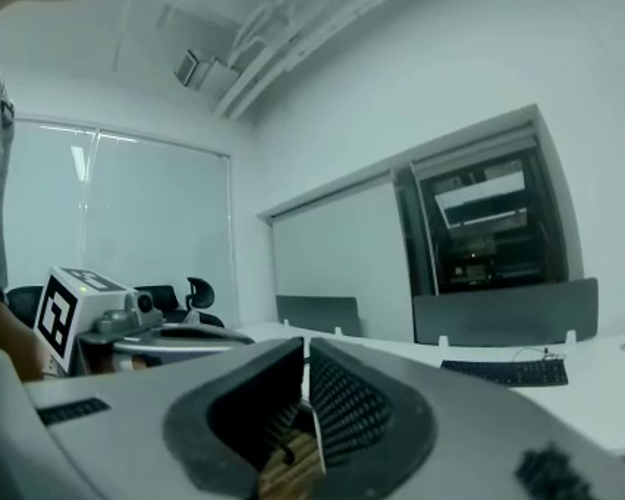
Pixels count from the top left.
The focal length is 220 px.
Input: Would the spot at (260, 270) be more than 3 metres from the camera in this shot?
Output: No
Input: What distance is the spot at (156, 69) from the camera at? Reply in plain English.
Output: Maybe 1.41 metres.
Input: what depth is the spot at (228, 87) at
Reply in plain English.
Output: 1.75 metres, roughly.
